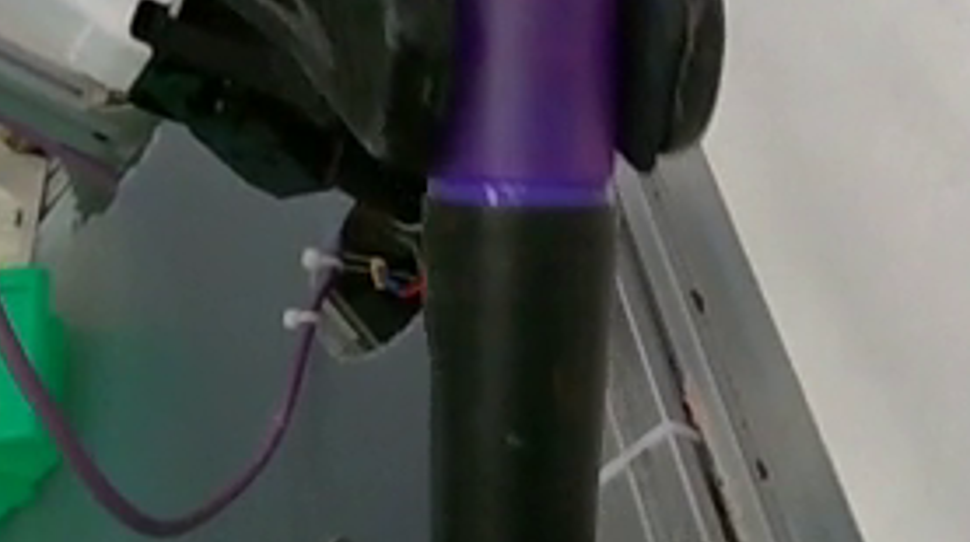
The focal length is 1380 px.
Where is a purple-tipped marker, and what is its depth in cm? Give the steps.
Position in the image: (523, 173)
Edge pixels: (431, 389), (603, 397)
Span in pixels = √((603 - 431)² + (397 - 389)²) = 172 px
True span ≈ 1.4 cm
Depth = focal length · true span / span in pixels = 1380 · 1.4 / 172 = 11.2 cm
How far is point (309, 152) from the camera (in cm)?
46.7
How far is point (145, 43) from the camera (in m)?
0.423
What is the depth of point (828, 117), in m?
0.422
